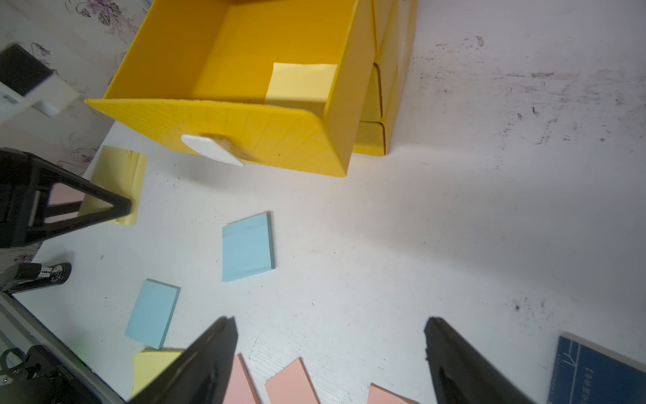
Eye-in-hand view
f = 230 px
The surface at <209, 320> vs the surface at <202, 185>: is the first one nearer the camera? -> yes
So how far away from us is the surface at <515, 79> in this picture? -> The camera sees the surface at <515, 79> at a depth of 30.0 cm.
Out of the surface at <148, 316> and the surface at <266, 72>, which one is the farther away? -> Of the surface at <148, 316> and the surface at <266, 72>, the more distant from the viewpoint is the surface at <148, 316>.
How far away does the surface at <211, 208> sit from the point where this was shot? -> Looking through the camera, the surface at <211, 208> is about 37.3 cm away.
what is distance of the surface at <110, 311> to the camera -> The surface at <110, 311> has a depth from the camera of 36.6 cm.
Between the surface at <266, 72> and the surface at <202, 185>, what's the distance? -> Measured point to point, the surface at <266, 72> and the surface at <202, 185> are 26.3 cm apart.
